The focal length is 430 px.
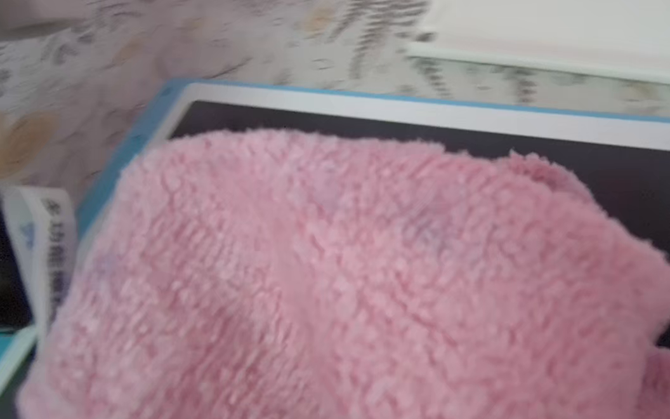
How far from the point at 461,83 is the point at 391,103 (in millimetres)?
32

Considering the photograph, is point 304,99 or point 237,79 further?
point 237,79

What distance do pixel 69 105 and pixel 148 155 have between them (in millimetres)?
187

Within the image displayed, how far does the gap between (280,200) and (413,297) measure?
0.032 m

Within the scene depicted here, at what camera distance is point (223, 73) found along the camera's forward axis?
8.72 inches

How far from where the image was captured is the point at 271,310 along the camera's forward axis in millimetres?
85

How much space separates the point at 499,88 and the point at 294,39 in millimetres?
107

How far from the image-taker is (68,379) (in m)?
0.091

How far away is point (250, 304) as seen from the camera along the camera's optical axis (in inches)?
3.43

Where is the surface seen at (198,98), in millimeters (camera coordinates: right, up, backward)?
(-56, 45, -201)

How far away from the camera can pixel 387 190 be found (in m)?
0.076

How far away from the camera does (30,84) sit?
27.9cm

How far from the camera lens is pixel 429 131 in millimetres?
143

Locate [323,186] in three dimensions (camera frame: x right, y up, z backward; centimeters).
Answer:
(-0.1, 0.4, -8.2)

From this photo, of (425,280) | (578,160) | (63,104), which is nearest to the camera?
(425,280)

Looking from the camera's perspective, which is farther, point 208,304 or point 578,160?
point 578,160

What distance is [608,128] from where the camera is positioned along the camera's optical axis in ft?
0.379

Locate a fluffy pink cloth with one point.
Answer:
[353, 342]
